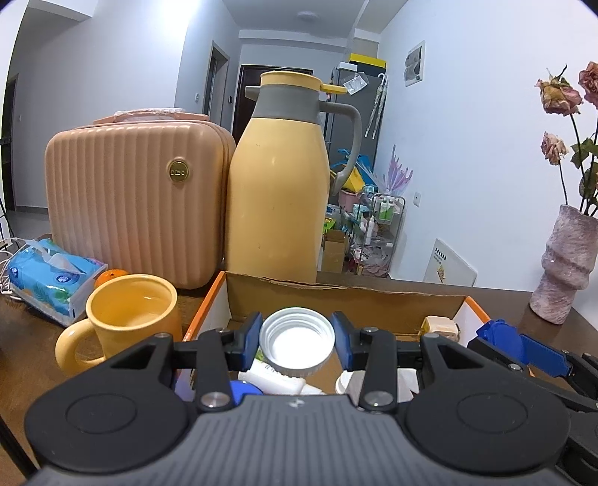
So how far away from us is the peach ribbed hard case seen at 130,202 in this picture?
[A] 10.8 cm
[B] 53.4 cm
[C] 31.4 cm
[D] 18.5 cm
[C] 31.4 cm
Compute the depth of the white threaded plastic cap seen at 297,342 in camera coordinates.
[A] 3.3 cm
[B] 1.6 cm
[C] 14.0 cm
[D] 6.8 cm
[C] 14.0 cm
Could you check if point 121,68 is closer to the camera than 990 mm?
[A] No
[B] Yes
[A] No
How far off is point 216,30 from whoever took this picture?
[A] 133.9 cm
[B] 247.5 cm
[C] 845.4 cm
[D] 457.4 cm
[B] 247.5 cm
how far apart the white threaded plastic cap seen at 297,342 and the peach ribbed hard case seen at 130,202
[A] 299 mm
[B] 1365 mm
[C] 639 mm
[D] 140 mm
[A] 299 mm
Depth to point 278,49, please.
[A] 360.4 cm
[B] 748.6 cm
[A] 360.4 cm
